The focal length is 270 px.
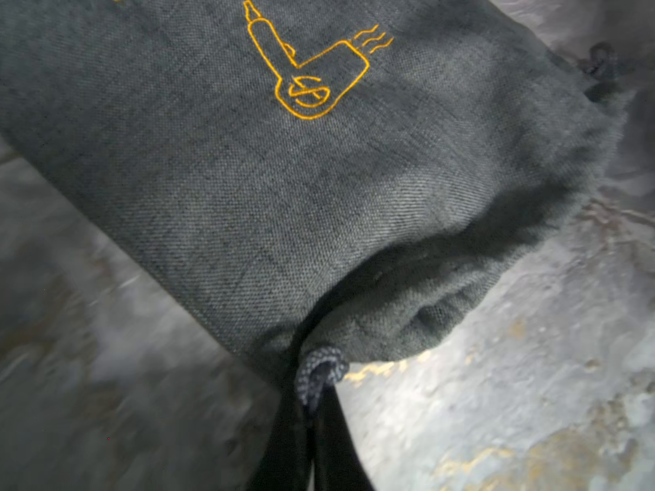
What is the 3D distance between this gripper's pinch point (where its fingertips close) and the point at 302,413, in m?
0.02

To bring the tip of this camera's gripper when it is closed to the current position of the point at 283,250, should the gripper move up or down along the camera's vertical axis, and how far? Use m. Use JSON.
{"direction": "up", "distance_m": 0.045}

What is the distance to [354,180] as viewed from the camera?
4.26 inches

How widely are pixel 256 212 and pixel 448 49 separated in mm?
117

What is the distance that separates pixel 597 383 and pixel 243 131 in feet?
0.59

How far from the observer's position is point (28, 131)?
0.09m

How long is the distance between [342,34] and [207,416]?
0.510 ft

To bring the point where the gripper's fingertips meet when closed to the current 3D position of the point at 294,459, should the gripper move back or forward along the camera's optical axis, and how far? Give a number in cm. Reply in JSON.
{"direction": "back", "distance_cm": 3.6}

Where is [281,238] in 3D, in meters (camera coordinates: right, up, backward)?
(-0.017, 0.003, -0.100)

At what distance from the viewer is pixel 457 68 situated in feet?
0.42

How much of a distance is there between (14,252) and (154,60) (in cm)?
8.1

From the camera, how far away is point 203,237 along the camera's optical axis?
0.10 metres

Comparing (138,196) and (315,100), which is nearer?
(138,196)

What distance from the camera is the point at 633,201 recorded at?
0.15 meters

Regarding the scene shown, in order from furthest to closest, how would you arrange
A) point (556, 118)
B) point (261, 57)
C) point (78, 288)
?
1. point (556, 118)
2. point (261, 57)
3. point (78, 288)

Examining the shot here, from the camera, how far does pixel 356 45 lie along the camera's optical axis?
124mm

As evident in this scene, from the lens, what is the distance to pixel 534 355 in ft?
0.40

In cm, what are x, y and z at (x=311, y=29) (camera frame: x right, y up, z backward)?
(-0.8, 9.3, -12.1)

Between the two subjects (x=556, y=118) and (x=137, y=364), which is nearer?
(x=137, y=364)

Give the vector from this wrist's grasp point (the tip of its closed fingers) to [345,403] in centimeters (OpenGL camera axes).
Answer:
(1.1, -0.7, -0.5)

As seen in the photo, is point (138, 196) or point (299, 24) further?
point (299, 24)

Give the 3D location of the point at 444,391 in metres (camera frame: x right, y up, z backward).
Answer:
(0.045, -0.052, -0.111)

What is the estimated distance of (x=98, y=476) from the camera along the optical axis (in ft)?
0.27

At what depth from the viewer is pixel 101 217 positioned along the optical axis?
0.09 metres

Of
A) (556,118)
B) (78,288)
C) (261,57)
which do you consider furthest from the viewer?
(556,118)

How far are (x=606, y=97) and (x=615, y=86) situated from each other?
1.1cm

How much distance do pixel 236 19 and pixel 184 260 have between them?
0.324 feet
